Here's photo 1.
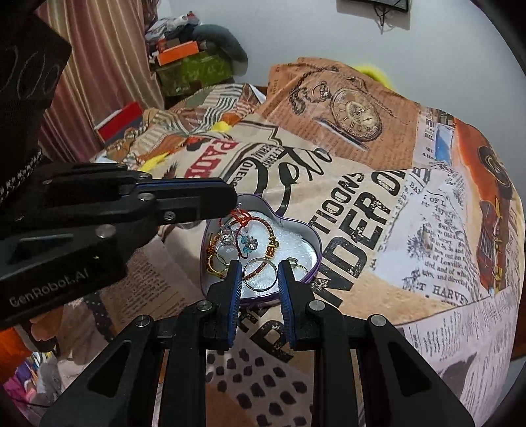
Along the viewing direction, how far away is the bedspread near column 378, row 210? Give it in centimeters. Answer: 19.1
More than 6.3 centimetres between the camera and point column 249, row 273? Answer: yes
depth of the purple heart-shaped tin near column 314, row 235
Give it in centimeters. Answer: 15.8
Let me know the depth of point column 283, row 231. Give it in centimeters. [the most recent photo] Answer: 17.4
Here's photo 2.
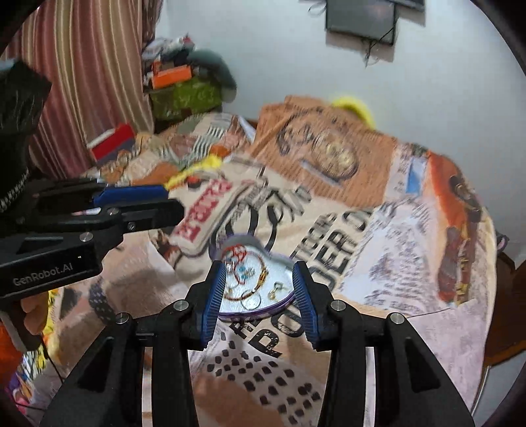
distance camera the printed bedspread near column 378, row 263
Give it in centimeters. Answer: 23.4
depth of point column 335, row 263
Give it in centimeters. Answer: 24.1
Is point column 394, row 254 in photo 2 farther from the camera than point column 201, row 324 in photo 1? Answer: yes
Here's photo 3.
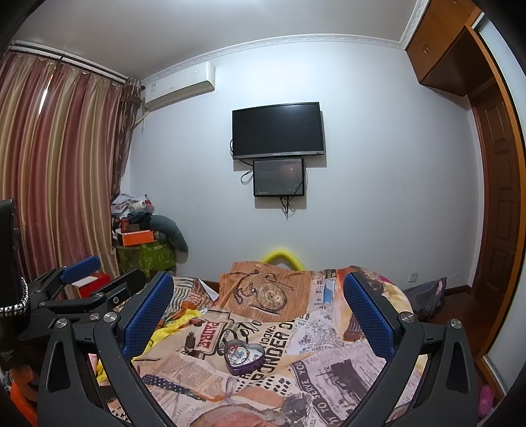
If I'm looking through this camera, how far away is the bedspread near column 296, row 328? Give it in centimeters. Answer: 52.7
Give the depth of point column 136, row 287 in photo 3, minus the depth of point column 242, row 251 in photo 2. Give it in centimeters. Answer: -10.4
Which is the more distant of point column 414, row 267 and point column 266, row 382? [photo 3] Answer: point column 414, row 267
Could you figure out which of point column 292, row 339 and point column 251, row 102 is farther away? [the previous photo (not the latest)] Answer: point column 251, row 102
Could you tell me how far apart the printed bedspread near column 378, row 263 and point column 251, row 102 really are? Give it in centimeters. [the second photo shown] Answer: 154.6
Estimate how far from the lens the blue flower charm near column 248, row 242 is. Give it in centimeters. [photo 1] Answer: 17.2
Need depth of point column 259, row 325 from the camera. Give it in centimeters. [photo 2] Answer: 20.2
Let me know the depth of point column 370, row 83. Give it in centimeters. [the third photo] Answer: 128.9
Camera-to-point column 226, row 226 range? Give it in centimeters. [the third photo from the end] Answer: 18.1
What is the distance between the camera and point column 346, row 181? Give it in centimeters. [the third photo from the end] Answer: 21.2
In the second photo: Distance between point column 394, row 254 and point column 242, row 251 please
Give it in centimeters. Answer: 21.6
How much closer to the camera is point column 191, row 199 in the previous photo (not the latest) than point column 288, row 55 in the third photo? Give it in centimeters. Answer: 113.6
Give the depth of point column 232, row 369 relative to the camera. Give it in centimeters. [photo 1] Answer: 11.8
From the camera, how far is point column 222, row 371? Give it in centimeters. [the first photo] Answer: 11.8
